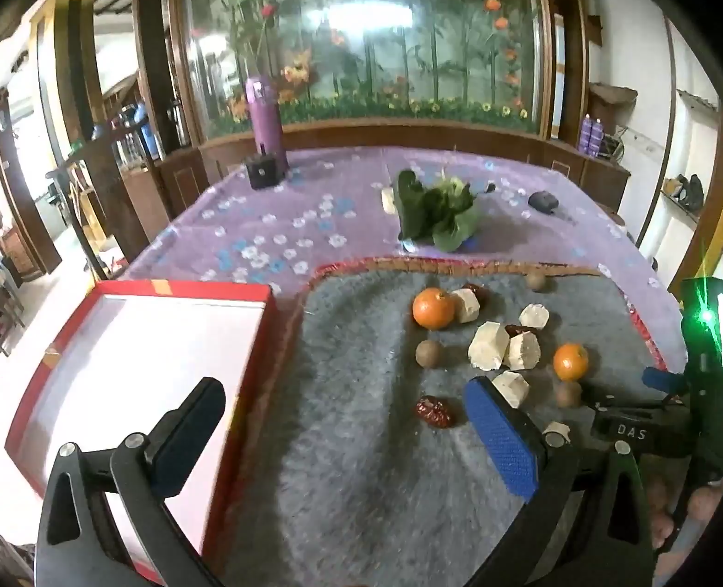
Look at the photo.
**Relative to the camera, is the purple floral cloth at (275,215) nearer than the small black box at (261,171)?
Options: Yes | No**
Yes

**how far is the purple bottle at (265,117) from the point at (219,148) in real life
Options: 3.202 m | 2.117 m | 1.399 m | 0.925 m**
0.925 m

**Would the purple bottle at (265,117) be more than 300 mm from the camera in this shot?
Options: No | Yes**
Yes

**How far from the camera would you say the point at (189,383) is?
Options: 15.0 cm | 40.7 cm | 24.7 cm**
15.0 cm

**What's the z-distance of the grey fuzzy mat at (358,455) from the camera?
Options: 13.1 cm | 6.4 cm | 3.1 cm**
13.1 cm

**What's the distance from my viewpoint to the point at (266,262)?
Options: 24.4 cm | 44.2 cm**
24.4 cm

